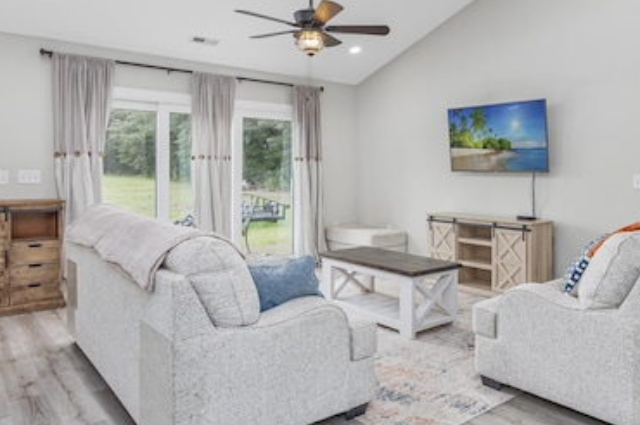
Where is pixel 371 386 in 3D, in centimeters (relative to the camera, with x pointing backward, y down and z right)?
(-280, 89, 28)

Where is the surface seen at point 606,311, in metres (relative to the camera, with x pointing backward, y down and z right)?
(-2.41, 0.47, 1.36)

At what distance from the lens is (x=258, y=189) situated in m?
6.80

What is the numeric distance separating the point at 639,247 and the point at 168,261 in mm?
2127

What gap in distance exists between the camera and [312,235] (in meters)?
6.99

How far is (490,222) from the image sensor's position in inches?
200

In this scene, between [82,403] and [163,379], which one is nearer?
[163,379]

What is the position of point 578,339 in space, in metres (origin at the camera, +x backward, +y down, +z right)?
(-2.49, 0.62, 1.26)

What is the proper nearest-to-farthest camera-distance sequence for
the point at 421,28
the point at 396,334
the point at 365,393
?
the point at 365,393
the point at 396,334
the point at 421,28

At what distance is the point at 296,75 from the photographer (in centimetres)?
684

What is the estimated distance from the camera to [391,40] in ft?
20.3

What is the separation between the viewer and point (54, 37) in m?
5.36

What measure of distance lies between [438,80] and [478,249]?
6.64 ft

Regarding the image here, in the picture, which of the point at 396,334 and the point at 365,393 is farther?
the point at 396,334

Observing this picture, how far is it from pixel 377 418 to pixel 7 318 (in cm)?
361

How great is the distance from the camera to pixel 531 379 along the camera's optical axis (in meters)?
2.75

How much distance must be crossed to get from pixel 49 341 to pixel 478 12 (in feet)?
16.2

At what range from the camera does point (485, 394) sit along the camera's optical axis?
296 centimetres

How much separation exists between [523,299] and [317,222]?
14.4 feet

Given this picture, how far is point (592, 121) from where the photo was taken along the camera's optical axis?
457cm

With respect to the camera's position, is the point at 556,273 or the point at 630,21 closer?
the point at 630,21

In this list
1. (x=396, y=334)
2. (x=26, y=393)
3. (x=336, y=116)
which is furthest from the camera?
(x=336, y=116)

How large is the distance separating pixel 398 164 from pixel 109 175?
10.7ft
